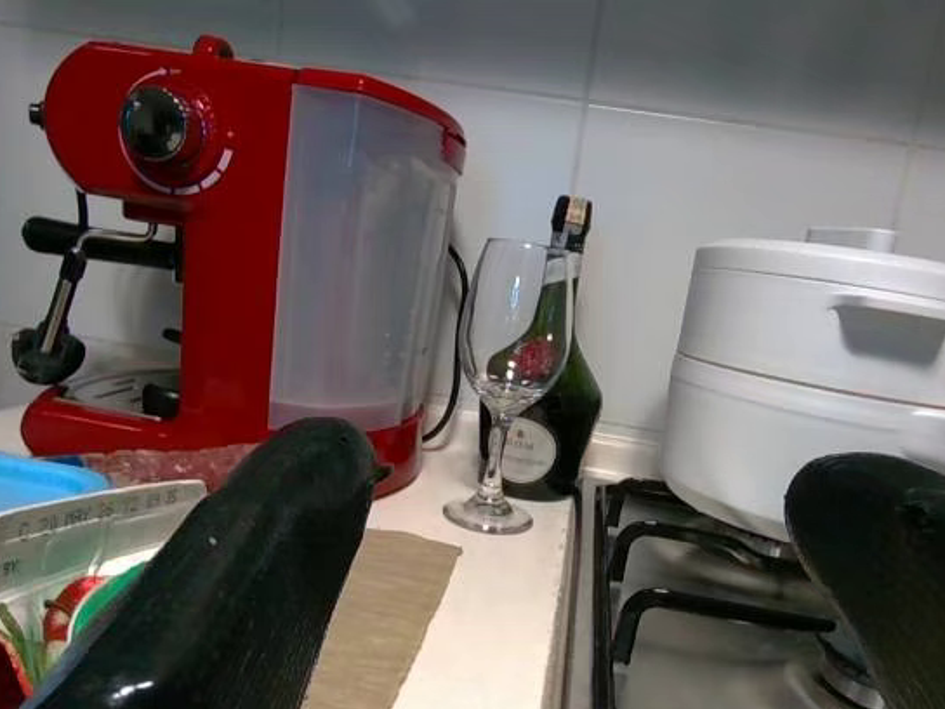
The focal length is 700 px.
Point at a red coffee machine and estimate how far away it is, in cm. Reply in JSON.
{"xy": [238, 261], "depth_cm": 43.8}
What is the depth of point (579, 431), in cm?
54.8
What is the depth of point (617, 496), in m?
0.501
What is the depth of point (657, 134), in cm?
61.1
